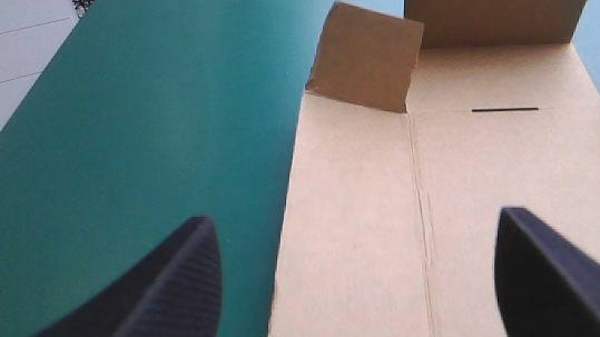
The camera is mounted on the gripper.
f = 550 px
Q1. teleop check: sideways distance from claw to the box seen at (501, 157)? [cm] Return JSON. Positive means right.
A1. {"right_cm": 12.6}

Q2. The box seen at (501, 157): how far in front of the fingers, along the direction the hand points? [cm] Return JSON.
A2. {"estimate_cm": 31.2}

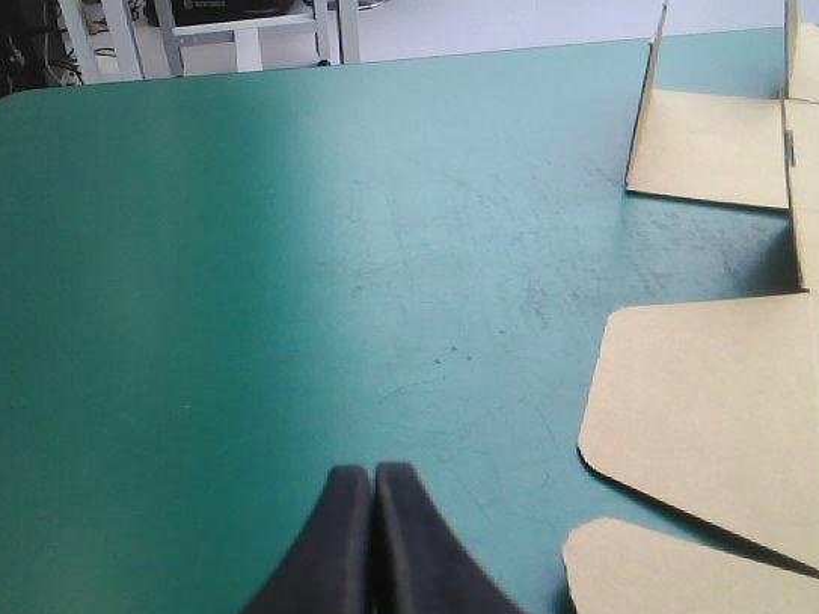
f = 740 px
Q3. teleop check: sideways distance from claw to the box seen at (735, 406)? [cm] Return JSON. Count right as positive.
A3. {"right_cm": 17.5}

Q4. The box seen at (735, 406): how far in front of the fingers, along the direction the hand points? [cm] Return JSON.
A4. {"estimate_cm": 21.6}

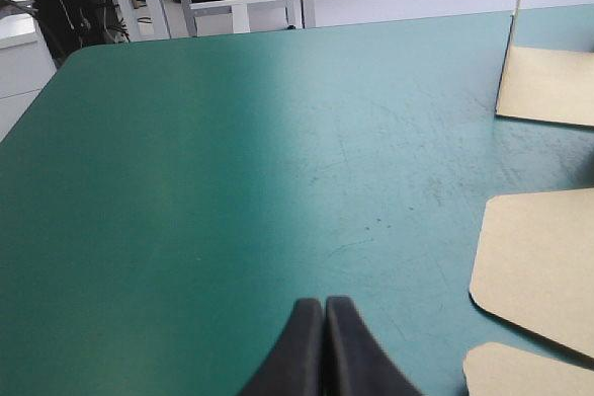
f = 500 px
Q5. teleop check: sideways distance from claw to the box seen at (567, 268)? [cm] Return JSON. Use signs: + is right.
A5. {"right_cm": 17.1}

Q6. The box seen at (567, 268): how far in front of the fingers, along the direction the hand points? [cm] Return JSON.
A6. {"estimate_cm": 20.6}

